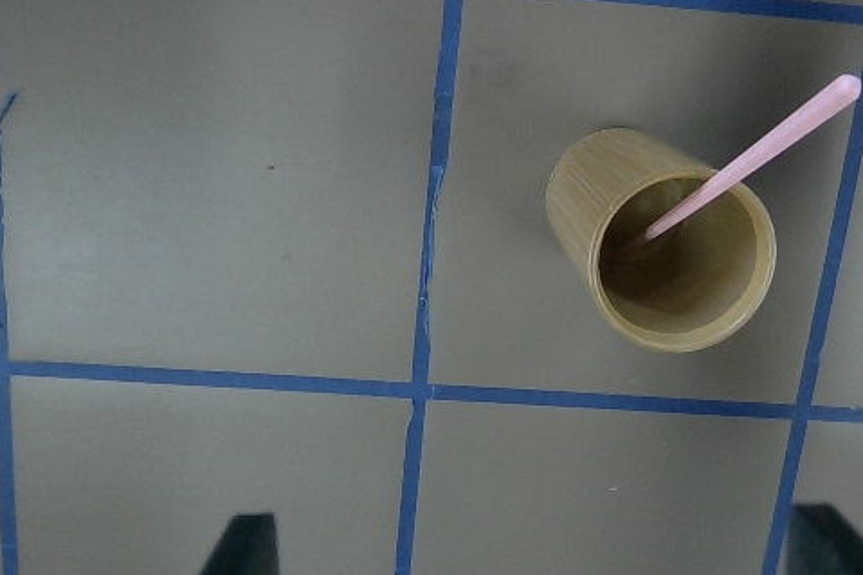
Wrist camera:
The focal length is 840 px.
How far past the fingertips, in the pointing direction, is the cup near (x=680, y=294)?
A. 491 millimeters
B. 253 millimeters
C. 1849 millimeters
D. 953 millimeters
B
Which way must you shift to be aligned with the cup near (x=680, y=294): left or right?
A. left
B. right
B
